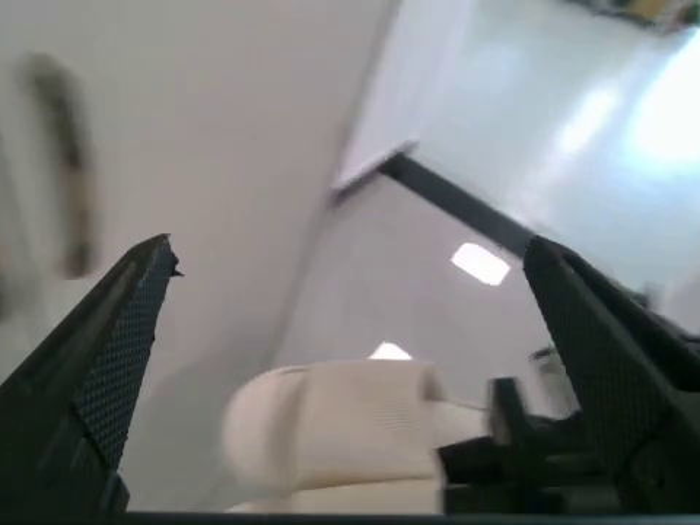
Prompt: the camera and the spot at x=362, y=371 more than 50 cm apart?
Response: no

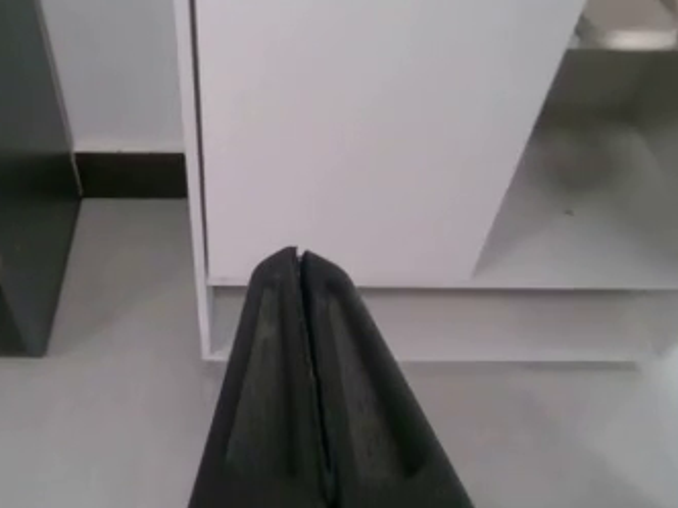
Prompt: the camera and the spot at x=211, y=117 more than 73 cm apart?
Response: no

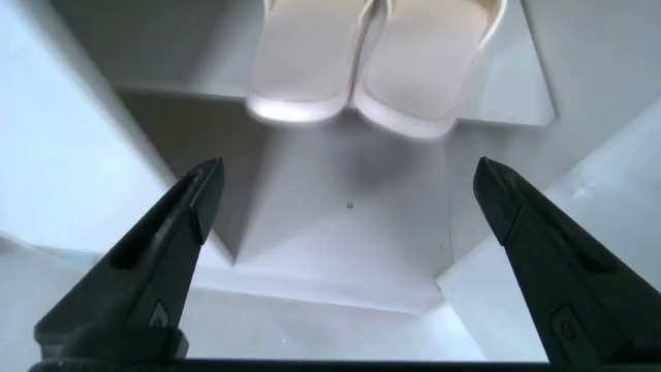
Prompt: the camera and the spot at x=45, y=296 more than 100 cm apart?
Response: no

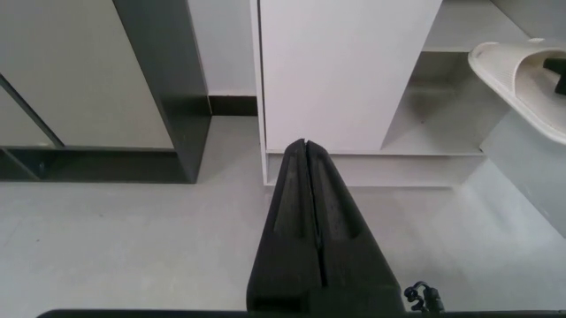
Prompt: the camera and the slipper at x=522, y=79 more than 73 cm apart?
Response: no

